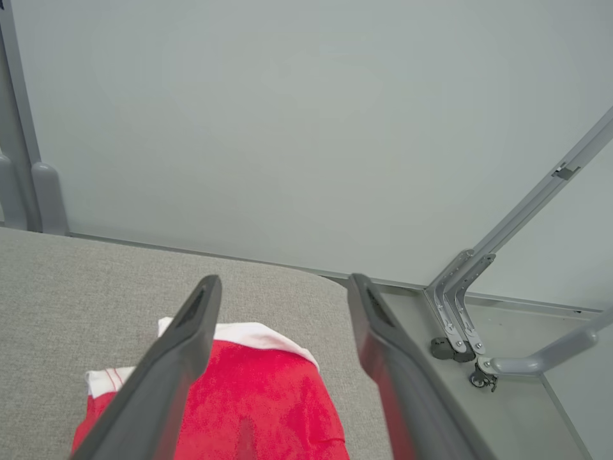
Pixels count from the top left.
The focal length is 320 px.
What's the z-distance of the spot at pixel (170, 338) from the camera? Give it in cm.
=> 7.5 cm
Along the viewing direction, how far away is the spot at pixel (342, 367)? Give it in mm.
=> 274 mm
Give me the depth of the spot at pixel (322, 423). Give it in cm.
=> 19.5 cm
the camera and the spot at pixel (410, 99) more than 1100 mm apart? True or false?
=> false
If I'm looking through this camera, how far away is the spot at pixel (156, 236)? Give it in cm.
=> 63.0 cm
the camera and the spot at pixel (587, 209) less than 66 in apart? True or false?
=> true
